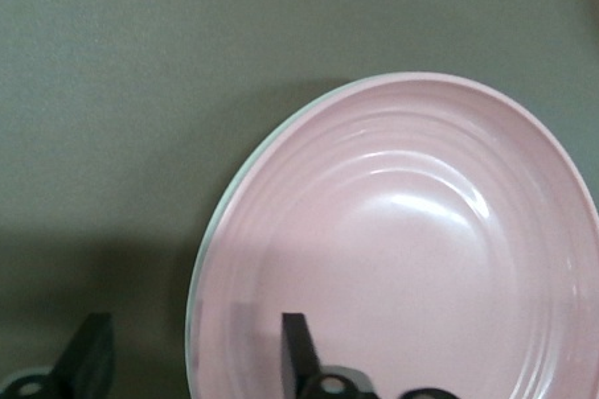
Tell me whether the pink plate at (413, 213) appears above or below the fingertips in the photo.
The pink plate at (413, 213) appears above the fingertips in the photo.
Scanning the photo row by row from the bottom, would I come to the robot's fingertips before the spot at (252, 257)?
Yes.
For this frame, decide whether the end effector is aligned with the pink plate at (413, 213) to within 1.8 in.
No
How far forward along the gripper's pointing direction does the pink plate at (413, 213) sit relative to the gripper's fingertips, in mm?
67 mm along the approach axis.
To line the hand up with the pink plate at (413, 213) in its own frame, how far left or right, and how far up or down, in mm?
The gripper should go 93 mm right and 26 mm up.
